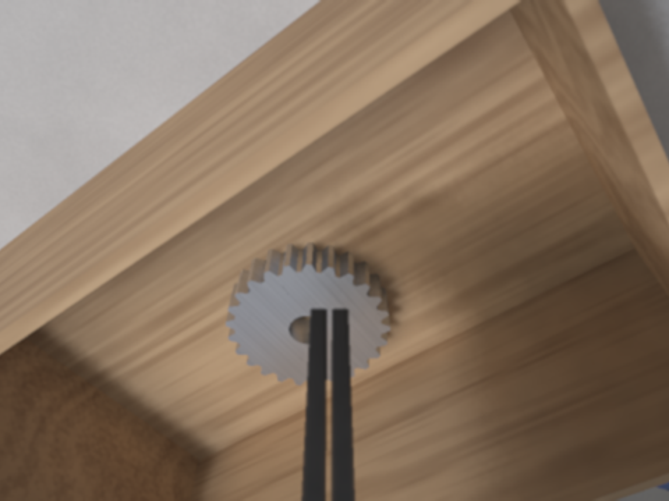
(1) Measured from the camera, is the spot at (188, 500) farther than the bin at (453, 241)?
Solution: yes
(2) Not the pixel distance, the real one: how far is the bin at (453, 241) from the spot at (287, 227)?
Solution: 4.6 cm
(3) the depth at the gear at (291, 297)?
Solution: 16.0 cm
